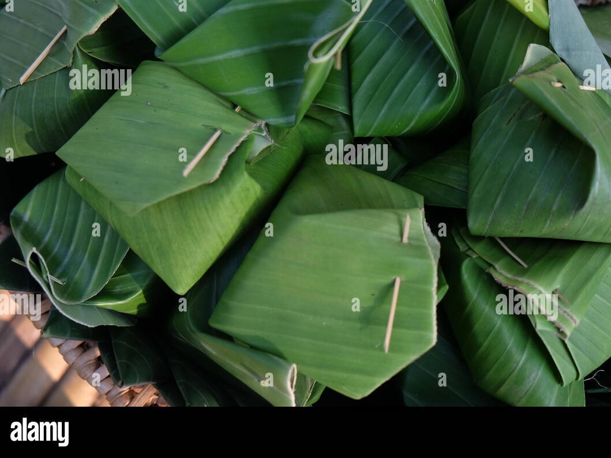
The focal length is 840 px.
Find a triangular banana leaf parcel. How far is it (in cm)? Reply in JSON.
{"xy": [176, 170], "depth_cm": 38.3}
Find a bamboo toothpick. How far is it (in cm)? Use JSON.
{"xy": [392, 313], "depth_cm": 38.3}
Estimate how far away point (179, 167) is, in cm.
38.4
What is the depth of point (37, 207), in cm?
44.3
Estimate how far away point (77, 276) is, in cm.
43.0
